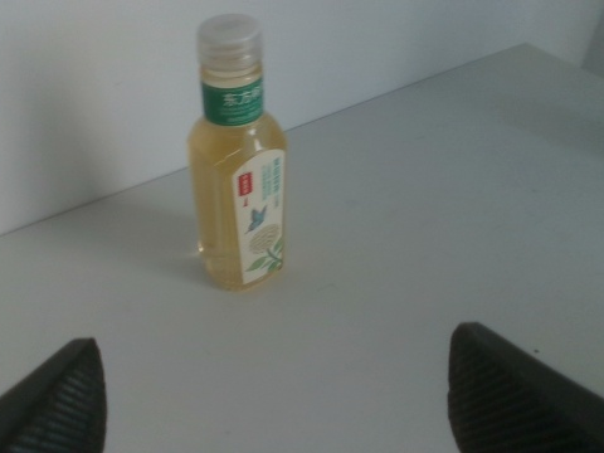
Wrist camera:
**Question:** Does the end effector need a leftward or rightward shift to align with the bottle at (235,140)? Tell me briefly.
**Answer:** I'd say left.

